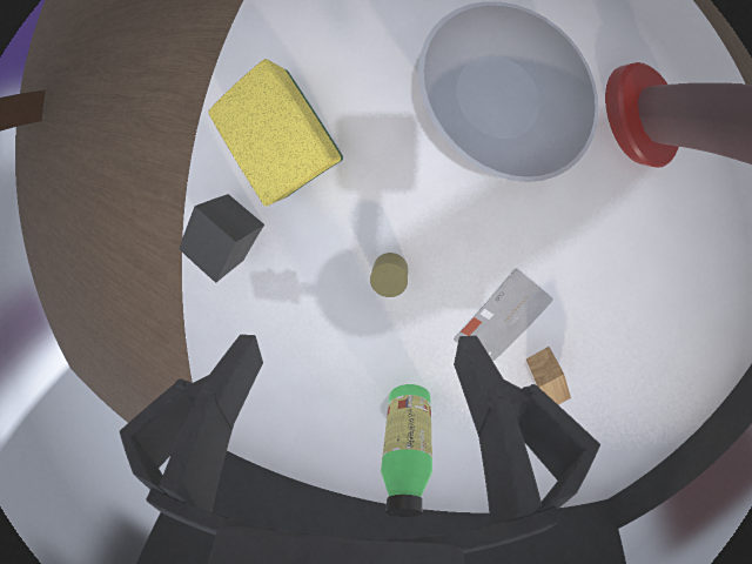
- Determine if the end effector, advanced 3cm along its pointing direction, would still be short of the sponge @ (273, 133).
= yes
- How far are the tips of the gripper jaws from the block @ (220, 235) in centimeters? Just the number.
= 12.5
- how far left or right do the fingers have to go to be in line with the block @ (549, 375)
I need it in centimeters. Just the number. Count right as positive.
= 17.0
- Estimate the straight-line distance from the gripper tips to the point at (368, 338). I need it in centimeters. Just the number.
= 11.7
